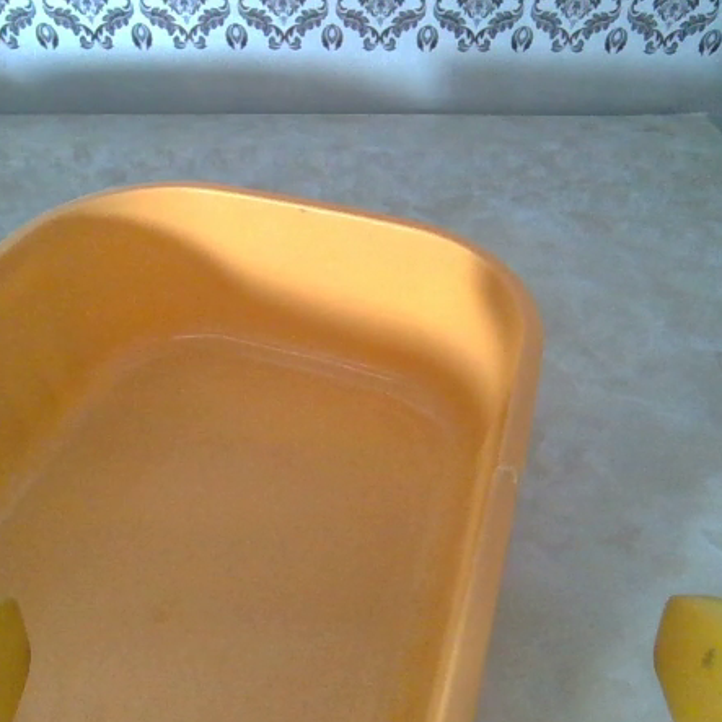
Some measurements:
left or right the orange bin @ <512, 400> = right
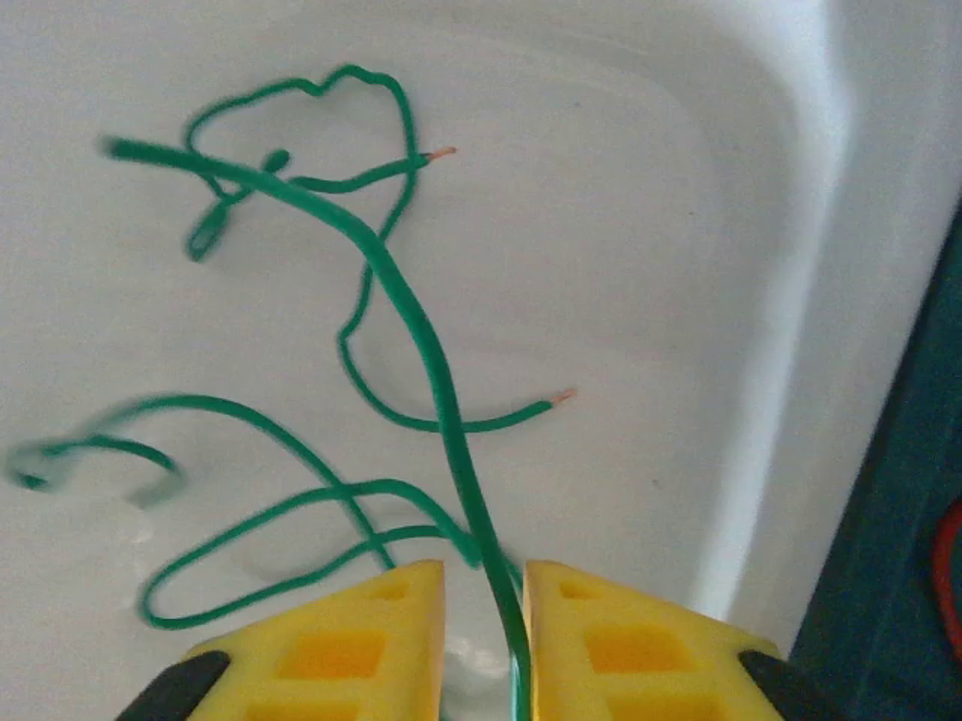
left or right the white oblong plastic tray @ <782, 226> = right
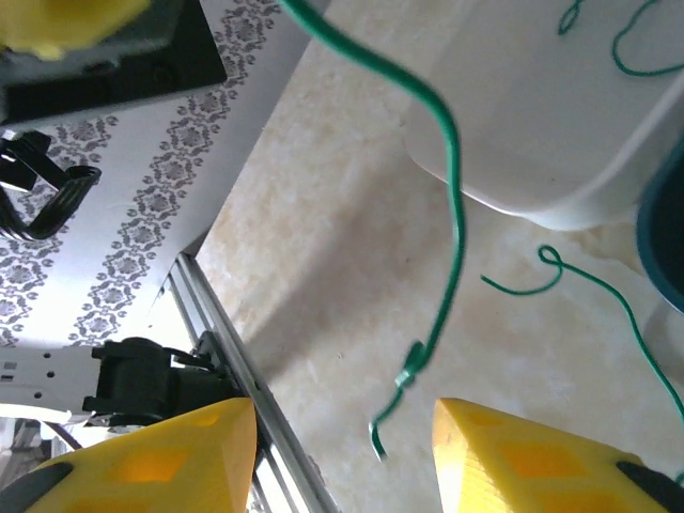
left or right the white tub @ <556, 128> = right
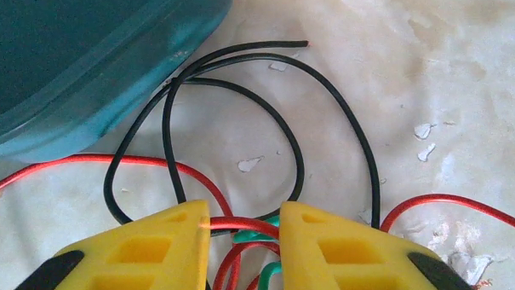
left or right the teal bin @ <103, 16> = left
